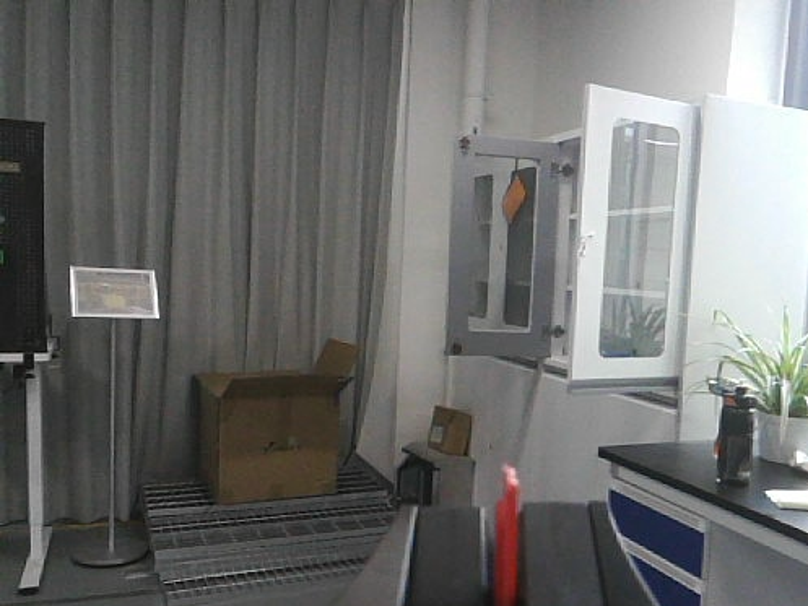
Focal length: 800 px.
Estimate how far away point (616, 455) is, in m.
2.06
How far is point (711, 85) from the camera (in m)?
2.82
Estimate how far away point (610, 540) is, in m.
0.10
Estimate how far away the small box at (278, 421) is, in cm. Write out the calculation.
Real size ≈ 52.3 cm
Edges: (276, 370), (283, 497)
Apparent size = √((283 − 276)² + (497 − 370)²) = 127 px
Distance from the camera = focal length × real size ÷ apparent size = 800 × 52.3 ÷ 127 = 329.4 cm
